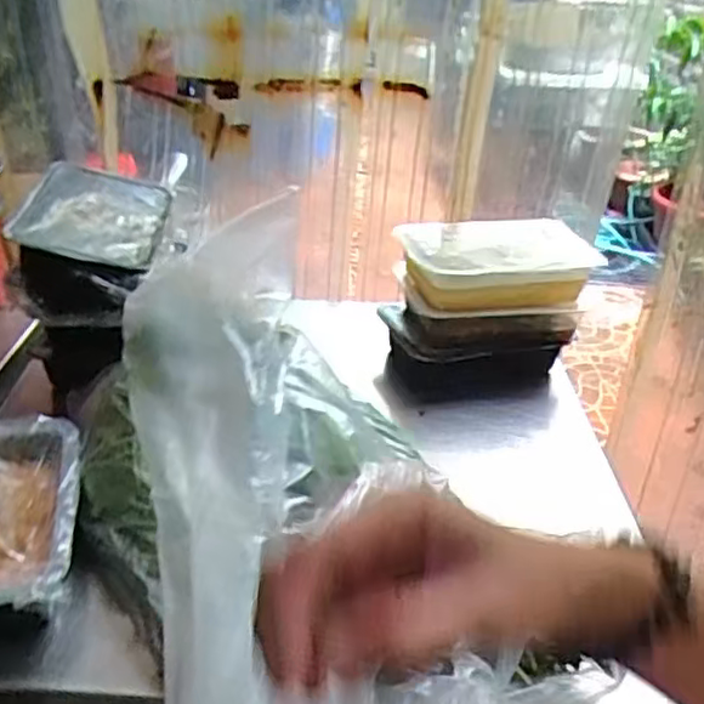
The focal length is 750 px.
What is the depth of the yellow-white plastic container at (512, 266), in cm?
81.1
